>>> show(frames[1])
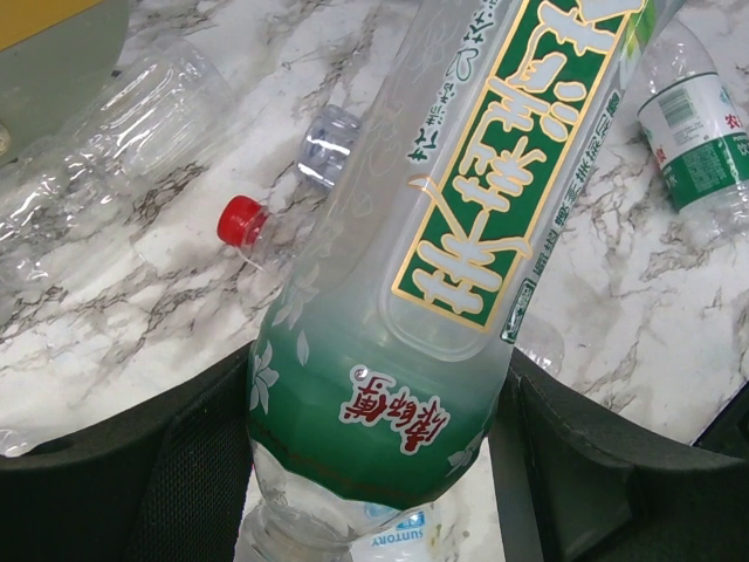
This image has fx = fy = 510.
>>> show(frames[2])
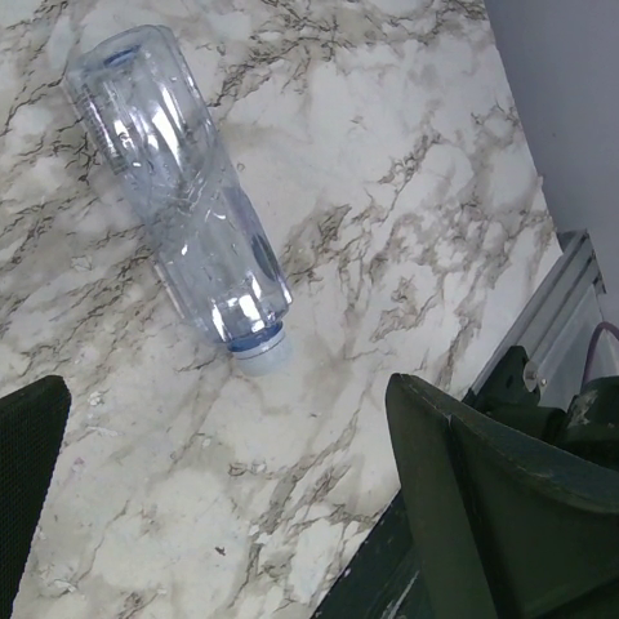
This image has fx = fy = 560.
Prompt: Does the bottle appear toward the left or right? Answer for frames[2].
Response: Left.

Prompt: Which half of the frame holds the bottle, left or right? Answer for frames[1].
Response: Right.

